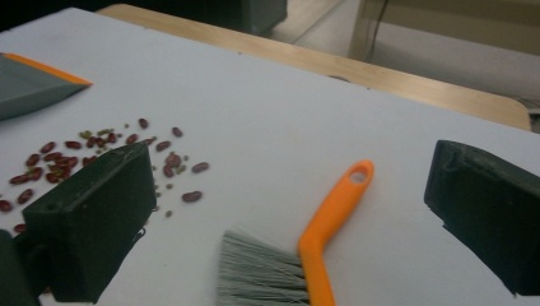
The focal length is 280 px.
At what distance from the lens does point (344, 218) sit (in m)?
0.226

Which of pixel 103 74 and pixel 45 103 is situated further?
pixel 103 74

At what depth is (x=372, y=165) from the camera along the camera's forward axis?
0.852 feet

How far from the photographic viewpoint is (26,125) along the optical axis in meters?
0.316

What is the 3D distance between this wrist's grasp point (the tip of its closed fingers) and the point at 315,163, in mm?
170

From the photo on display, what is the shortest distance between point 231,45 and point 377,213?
0.382m

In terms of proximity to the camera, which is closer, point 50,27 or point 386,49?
point 50,27

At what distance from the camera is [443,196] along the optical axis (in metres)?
0.076

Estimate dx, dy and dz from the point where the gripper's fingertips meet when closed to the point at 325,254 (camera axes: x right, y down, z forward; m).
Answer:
(0.034, 0.072, 0.102)

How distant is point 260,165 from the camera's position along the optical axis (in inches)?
10.90

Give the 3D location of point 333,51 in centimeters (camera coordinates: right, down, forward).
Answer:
(41.8, -66.6, 182.0)

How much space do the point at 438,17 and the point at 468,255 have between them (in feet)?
4.353

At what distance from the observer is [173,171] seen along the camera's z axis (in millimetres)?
270

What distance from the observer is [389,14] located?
4.256 feet

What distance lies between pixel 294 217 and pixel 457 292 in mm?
127

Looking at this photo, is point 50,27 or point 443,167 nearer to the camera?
point 443,167

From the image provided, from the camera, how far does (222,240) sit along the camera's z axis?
0.695 feet

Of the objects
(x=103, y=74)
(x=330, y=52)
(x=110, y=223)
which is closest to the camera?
(x=110, y=223)

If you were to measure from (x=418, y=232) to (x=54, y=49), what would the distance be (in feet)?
1.842

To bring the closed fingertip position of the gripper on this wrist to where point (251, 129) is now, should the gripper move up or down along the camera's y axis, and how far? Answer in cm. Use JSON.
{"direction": "up", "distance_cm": 3.3}

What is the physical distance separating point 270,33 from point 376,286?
6.615 feet

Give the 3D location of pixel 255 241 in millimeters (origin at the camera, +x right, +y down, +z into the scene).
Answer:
(-11, 67, 209)

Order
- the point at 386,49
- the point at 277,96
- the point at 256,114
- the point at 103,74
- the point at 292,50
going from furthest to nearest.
the point at 386,49 > the point at 292,50 > the point at 103,74 > the point at 277,96 > the point at 256,114

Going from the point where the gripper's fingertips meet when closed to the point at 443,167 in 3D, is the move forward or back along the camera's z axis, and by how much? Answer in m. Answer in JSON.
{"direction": "back", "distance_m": 0.036}

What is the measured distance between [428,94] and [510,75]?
142.1 centimetres

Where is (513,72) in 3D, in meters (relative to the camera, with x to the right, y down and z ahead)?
(1.202, -0.397, 1.353)

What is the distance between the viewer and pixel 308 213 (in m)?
0.239
